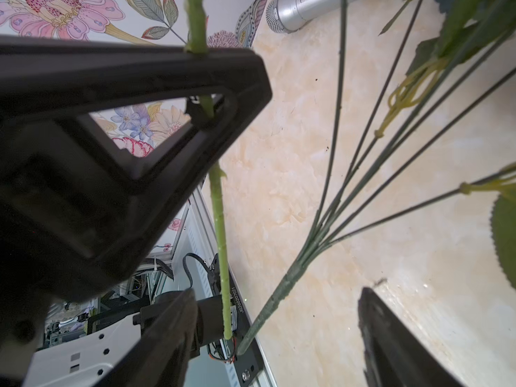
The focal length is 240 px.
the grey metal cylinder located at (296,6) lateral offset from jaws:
Right 0.020 metres.
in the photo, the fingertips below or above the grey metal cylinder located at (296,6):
Below.
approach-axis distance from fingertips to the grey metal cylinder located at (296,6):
0.280 metres.
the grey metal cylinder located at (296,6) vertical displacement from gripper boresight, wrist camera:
Up 0.128 metres.
